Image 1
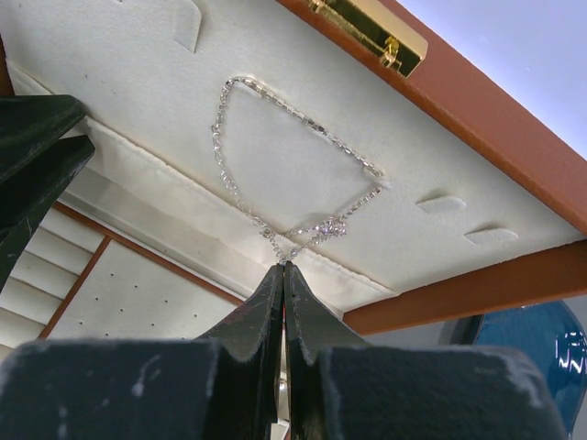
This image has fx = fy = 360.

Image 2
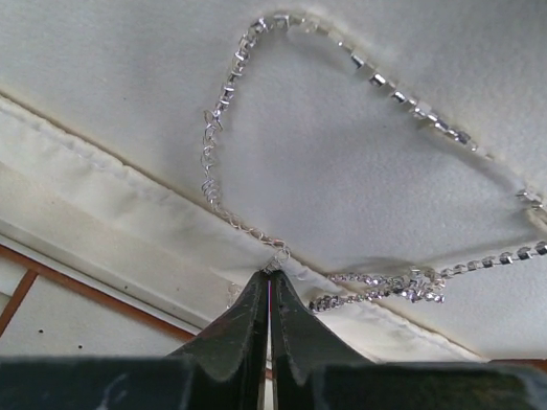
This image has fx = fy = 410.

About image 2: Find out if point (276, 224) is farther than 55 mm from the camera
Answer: yes
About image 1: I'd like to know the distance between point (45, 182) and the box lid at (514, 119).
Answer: Straight line: 167 mm.
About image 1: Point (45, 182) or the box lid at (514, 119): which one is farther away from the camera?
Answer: That's point (45, 182).
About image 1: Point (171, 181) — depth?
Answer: I'd estimate 176 mm.
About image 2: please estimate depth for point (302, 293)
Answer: About 141 mm.
